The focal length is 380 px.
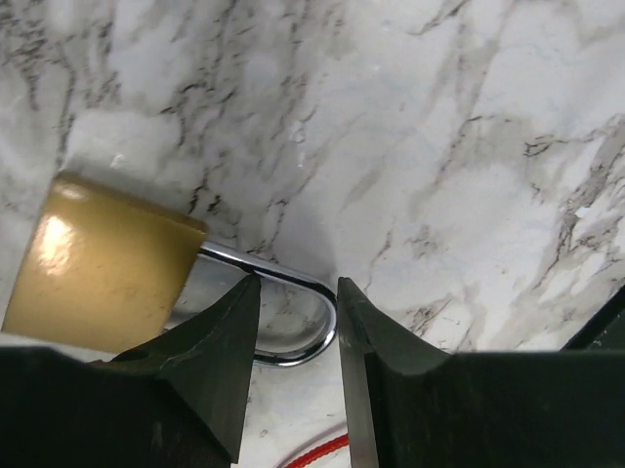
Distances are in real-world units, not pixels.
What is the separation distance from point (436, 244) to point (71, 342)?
144 millimetres

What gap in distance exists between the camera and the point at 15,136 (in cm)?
10.8

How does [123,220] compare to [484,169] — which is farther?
[484,169]

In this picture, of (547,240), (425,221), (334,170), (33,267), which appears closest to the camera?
(33,267)

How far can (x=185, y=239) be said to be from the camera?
0.405ft

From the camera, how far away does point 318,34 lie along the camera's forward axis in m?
0.117

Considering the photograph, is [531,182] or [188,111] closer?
[188,111]

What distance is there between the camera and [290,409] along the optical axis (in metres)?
0.194

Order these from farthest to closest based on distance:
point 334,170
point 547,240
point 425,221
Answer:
point 547,240, point 425,221, point 334,170

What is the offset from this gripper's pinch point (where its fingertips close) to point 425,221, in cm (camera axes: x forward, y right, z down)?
(1.2, 5.3, -2.6)

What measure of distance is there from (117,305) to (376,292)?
0.339 ft

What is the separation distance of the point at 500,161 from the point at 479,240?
0.121 feet

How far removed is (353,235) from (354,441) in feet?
0.260

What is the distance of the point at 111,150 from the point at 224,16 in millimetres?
52

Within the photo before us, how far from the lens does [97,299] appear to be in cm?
12.1

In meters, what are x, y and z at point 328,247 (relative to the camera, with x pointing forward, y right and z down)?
(0.154, 0.005, 0.003)

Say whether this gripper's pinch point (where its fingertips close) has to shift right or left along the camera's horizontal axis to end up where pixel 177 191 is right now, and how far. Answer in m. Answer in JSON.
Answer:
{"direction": "left", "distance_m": 0.040}

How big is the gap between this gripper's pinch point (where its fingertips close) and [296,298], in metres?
0.014

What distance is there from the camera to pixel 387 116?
0.442 feet

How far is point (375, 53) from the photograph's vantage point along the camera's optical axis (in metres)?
0.123

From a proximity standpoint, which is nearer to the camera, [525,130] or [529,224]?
[525,130]

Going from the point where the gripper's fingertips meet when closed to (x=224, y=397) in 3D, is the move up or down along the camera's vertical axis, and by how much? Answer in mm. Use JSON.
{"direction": "down", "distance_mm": 19}

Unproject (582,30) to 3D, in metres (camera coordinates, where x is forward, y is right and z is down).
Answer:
(0.139, 0.098, -0.077)

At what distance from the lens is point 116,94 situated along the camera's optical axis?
0.359ft

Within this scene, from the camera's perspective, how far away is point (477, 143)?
0.150 metres

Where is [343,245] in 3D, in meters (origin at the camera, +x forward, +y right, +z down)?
(0.155, 0.011, 0.003)
